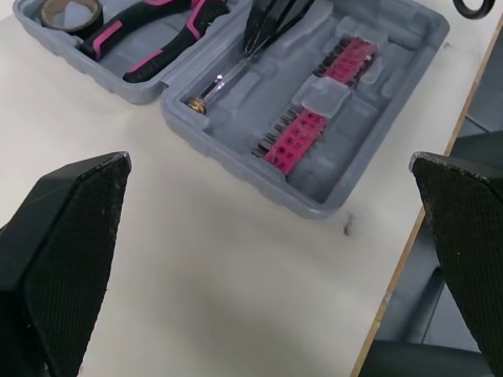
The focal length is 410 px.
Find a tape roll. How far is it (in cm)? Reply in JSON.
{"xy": [56, 4], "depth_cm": 29.1}
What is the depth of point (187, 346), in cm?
18.8
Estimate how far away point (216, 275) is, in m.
0.207
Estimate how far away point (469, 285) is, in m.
0.079
